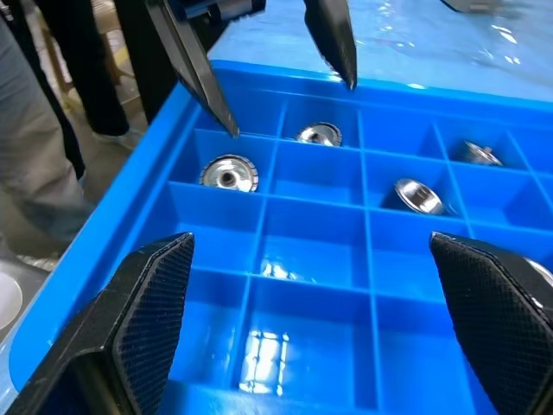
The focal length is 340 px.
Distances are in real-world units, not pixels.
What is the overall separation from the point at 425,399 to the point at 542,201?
0.133 metres

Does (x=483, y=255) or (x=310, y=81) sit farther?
(x=310, y=81)

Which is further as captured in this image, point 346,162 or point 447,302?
point 346,162

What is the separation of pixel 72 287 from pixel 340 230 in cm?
12.9

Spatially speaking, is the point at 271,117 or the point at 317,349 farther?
the point at 271,117

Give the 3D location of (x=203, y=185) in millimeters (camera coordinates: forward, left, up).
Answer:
(195, 39, 13)

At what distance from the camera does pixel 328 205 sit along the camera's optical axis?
17.8cm

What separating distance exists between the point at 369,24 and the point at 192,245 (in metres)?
0.463

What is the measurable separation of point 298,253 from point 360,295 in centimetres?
5.1

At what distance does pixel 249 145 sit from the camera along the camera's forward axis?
20.7 centimetres

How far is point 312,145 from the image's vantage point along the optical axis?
204mm

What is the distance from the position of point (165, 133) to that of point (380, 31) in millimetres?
376

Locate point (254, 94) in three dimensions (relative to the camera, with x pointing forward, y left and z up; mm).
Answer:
(230, 12, 78)

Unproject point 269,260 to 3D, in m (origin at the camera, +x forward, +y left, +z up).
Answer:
(0.187, 0.002, -0.028)

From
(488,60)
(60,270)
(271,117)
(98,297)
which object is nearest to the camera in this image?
(98,297)

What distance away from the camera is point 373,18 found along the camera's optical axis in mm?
470

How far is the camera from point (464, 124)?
22.5cm

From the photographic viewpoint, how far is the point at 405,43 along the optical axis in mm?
417

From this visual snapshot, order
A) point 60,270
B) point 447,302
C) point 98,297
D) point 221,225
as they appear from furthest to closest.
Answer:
1. point 221,225
2. point 60,270
3. point 447,302
4. point 98,297

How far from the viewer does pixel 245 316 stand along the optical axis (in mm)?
151

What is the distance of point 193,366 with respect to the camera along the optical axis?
14.9 cm

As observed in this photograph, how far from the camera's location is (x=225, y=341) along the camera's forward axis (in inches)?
6.17

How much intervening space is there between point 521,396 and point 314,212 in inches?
4.91
